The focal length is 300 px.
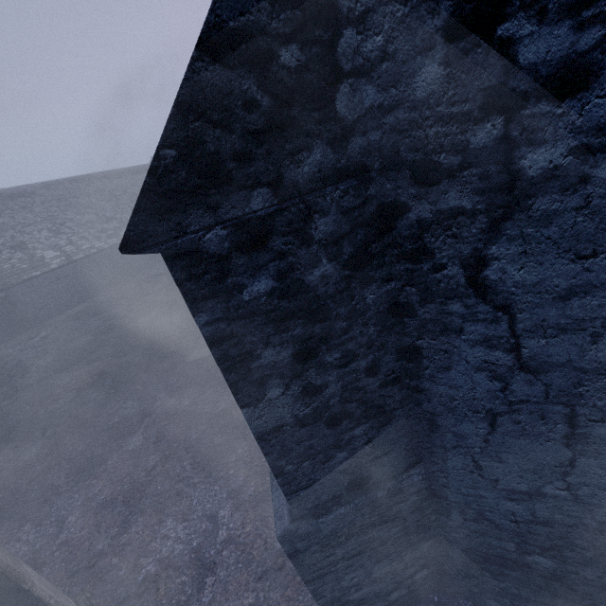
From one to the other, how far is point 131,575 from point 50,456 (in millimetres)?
4890

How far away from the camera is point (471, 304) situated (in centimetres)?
176

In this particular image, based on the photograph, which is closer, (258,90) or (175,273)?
(258,90)

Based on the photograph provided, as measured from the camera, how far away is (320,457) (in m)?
2.29

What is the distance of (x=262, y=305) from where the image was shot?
1.75 meters

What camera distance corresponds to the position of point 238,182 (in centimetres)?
147

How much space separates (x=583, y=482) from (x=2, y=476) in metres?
11.4

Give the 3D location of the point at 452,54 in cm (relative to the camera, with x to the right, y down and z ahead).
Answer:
(62, -104, 127)

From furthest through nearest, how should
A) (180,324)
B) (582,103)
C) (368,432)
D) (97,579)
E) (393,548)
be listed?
1. (180,324)
2. (97,579)
3. (393,548)
4. (368,432)
5. (582,103)

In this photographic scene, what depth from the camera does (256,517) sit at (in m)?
4.98

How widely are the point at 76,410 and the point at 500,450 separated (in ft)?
37.3

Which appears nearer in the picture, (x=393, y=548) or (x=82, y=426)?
(x=393, y=548)

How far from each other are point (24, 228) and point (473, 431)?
99.3 ft

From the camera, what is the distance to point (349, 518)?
2.62 meters

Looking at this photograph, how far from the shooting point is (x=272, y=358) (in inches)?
74.4

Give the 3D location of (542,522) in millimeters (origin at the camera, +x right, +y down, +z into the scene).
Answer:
(1893, 1735, 2398)

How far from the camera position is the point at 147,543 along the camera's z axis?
509 cm

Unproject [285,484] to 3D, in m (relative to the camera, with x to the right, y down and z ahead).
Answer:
(-0.13, 1.38, 2.31)

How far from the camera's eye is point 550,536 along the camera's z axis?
7.99ft

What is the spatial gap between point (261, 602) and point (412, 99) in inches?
221

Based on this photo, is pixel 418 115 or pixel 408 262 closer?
pixel 418 115

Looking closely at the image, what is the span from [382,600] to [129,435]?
6868 mm

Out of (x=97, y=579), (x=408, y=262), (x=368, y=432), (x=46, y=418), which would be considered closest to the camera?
(x=408, y=262)
